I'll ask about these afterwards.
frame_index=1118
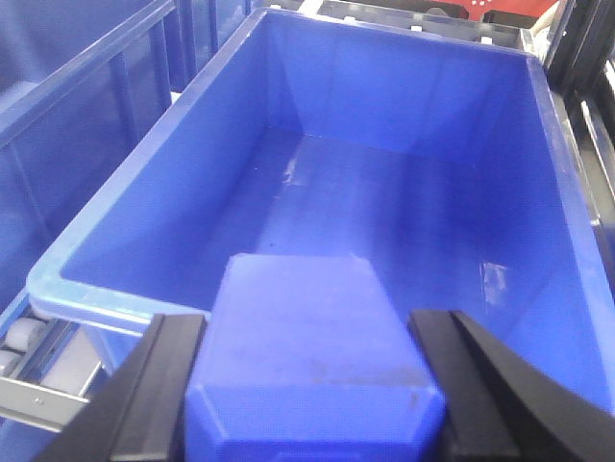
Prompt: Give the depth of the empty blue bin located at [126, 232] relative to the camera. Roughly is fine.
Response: Depth: 36 cm.

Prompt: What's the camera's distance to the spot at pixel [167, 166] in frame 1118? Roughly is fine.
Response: I'd say 41 cm.

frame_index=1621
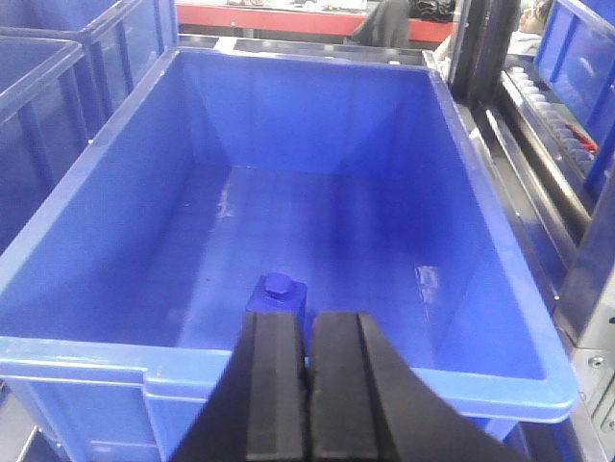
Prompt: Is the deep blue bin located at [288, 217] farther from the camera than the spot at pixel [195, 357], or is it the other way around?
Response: The more distant is the deep blue bin located at [288, 217].

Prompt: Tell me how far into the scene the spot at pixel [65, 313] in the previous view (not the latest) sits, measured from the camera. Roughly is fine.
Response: I'd estimate 28 cm.

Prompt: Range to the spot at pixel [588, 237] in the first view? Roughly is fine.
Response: It's 35 cm away.

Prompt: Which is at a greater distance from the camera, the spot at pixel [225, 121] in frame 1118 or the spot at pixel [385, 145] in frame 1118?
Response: The spot at pixel [385, 145] in frame 1118 is further.

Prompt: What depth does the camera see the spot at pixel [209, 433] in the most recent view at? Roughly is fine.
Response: Approximately 7 cm.

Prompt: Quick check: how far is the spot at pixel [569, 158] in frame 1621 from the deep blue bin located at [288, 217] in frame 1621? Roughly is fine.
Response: Roughly 47 cm in a straight line.

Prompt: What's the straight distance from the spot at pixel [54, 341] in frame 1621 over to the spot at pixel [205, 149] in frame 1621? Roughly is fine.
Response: About 46 cm apart.

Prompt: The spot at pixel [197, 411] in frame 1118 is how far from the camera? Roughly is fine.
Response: Roughly 7 cm from the viewpoint.

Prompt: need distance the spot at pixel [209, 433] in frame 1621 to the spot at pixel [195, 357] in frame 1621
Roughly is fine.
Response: Straight line: 21 cm.

